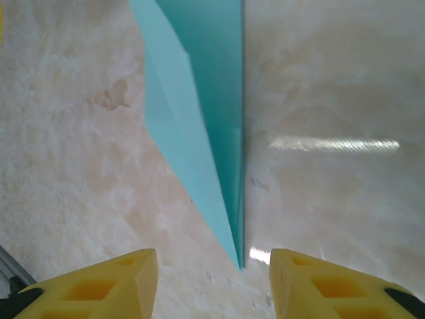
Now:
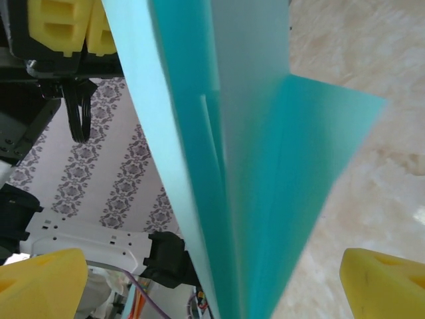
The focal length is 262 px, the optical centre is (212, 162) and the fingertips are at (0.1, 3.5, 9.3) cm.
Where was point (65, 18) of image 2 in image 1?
out of view
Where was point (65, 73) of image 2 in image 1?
out of view
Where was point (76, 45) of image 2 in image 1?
out of view
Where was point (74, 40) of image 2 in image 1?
out of view
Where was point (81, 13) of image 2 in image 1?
out of view
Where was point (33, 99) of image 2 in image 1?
out of view
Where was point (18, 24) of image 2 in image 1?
out of view
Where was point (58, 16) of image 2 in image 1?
out of view
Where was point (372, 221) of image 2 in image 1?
[107, 170]
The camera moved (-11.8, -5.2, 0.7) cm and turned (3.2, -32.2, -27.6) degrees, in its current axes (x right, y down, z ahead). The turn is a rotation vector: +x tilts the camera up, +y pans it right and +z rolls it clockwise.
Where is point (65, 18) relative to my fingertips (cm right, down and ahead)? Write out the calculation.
In image 1: out of view, so can't triangulate
Depth by eye: about 8.8 cm
Right of the camera = (x - centre x) * depth / focal length = (65 - 212) * 8.8 / 262 = -4.9 cm
Down from the camera = (y - centre y) * depth / focal length = (18 - 162) * 8.8 / 262 = -4.8 cm
Offset = (right, down, depth) - fingertips = (-4.9, -4.8, 8.8) - (0.1, 3.5, 9.3) = (-5.0, -8.3, -0.5) cm
Between the fingers? no
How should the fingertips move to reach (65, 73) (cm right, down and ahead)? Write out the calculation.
In image 1: out of view, so can't triangulate
Depth by eye: about 11.2 cm
Right of the camera = (x - centre x) * depth / focal length = (65 - 212) * 11.2 / 262 = -6.3 cm
Down from the camera = (y - centre y) * depth / focal length = (73 - 162) * 11.2 / 262 = -3.8 cm
Offset = (right, down, depth) - fingertips = (-6.3, -3.8, 11.2) - (0.1, 3.5, 9.3) = (-6.4, -7.3, 1.9) cm
Between the fingers? no
